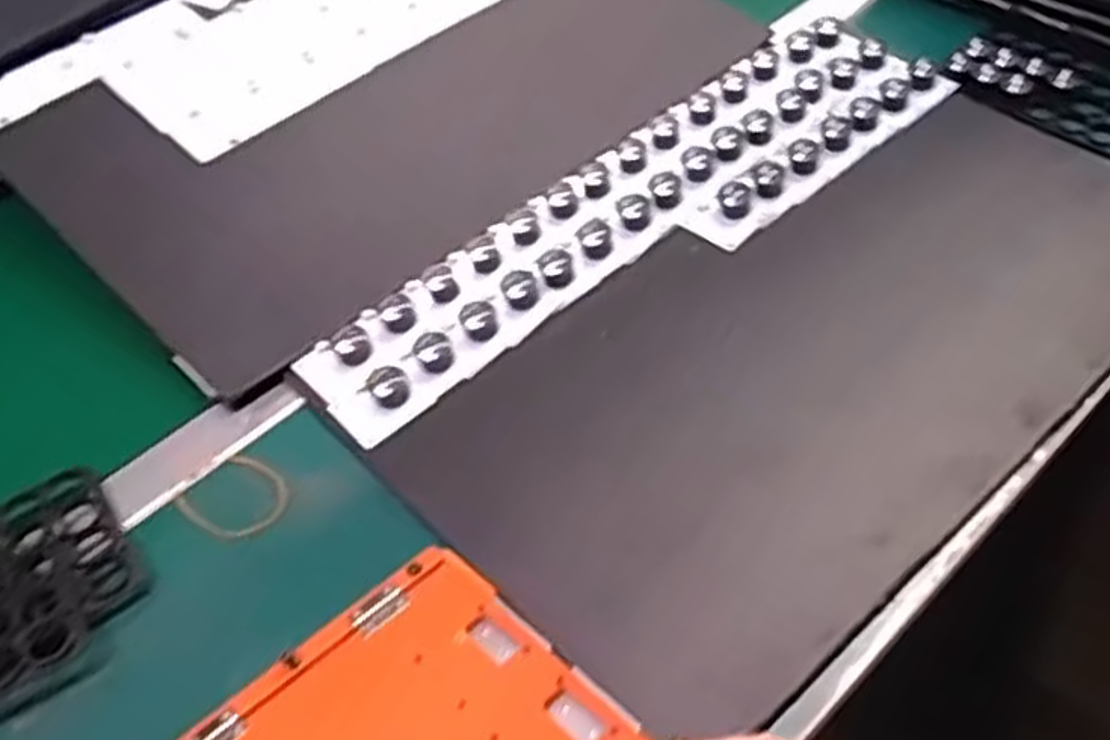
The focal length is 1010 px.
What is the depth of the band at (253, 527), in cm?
56.5
